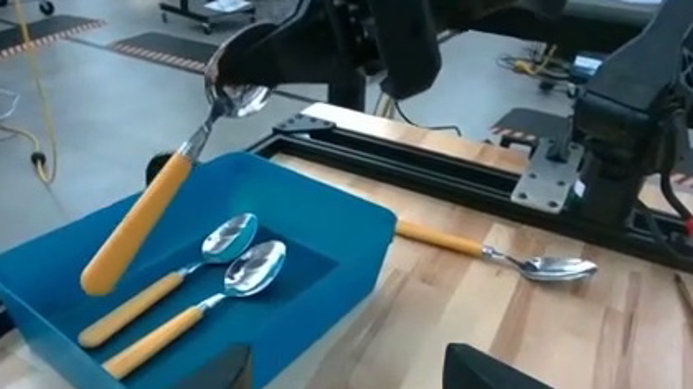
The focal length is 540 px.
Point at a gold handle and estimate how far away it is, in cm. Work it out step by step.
Pixel: (108, 266)
Edge pixels: (89, 292), (184, 156)
Span in the image = sqrt((184 - 89)^2 + (292 - 156)^2) = 166 px
Actual span ≈ 9.4 cm
Distance from the camera = focal length * actual span / span in the image = 540 * 9.4 / 166 = 30.6 cm
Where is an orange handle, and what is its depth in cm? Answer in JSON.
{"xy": [122, 315], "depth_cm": 40.5}
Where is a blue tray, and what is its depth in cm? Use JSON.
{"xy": [335, 228], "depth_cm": 46.8}
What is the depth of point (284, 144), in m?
0.650
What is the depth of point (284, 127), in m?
0.673
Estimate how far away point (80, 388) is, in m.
0.346
